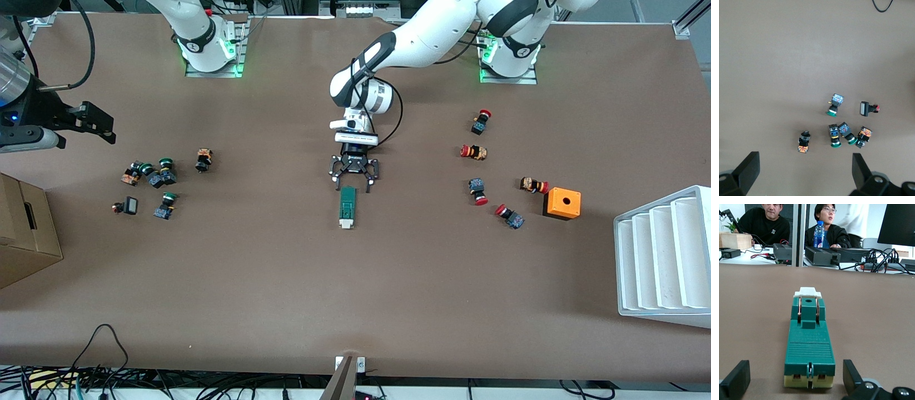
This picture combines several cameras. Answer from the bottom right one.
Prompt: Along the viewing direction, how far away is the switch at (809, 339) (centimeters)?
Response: 15.5 centimeters

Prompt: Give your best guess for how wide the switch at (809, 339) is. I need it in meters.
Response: 0.041 meters

